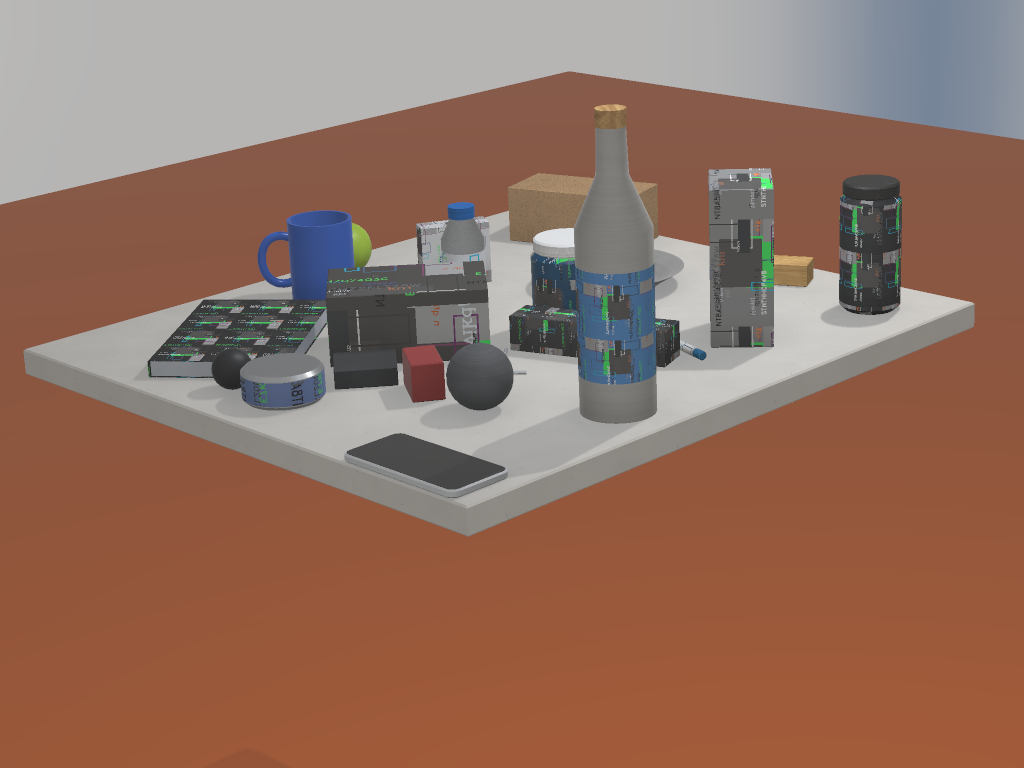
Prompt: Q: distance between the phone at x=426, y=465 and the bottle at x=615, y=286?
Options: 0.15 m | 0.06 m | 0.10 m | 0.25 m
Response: 0.25 m

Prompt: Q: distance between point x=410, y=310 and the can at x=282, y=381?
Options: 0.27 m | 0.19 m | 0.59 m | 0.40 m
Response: 0.19 m

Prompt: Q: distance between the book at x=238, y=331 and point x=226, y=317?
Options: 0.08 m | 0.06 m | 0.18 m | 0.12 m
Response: 0.06 m

